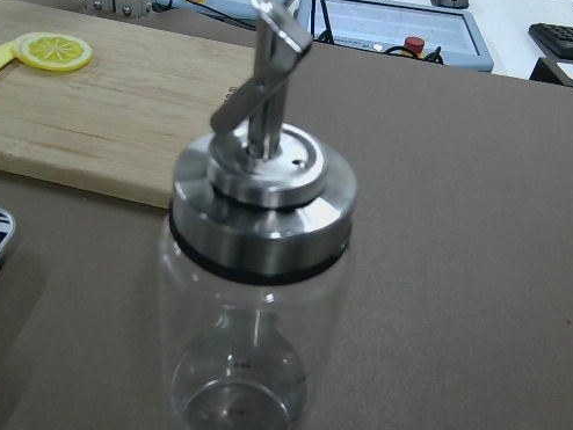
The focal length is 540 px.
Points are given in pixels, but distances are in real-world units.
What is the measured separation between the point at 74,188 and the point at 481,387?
0.950 feet

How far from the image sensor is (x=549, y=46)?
0.92 metres

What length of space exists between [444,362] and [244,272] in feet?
0.69

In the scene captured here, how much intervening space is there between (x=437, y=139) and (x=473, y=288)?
0.17 m

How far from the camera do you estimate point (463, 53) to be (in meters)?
0.81

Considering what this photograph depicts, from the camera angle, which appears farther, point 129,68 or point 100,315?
point 129,68

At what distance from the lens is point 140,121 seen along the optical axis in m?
0.42

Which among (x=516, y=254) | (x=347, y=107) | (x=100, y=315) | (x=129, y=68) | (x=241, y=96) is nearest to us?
(x=241, y=96)

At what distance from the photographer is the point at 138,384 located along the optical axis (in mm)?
274

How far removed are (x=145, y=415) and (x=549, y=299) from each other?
261 mm

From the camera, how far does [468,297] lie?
34.9cm

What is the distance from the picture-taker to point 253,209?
13.4 cm

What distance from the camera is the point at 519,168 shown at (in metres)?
0.47

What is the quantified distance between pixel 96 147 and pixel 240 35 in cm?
26.3

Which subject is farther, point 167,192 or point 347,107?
point 347,107

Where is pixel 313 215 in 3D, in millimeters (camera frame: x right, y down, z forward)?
(7, 0, 136)

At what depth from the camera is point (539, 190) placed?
1.465ft

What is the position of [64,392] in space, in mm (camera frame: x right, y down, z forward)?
(-110, 88, 264)

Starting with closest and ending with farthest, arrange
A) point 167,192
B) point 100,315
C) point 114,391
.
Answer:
point 114,391 → point 100,315 → point 167,192

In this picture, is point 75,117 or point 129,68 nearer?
point 75,117

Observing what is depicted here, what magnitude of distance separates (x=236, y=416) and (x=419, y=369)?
15.9 cm

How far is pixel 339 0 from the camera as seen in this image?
916 mm

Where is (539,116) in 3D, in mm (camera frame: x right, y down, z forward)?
(252, -98, 540)
